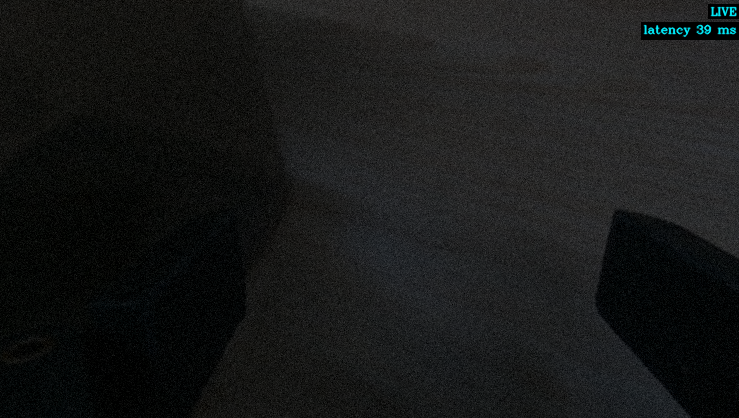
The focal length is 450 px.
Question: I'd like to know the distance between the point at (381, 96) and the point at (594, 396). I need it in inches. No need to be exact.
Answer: 5 inches

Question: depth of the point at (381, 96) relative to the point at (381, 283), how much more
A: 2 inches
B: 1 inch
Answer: A: 2 inches

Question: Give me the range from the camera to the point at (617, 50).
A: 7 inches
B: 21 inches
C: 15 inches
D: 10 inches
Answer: A: 7 inches

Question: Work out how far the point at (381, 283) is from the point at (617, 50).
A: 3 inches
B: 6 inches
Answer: B: 6 inches

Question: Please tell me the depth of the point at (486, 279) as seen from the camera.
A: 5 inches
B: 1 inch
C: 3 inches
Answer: A: 5 inches

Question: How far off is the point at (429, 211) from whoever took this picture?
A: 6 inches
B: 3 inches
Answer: A: 6 inches

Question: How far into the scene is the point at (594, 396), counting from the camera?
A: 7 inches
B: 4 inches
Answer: B: 4 inches

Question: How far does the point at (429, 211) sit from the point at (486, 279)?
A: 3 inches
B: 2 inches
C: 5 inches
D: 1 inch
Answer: D: 1 inch

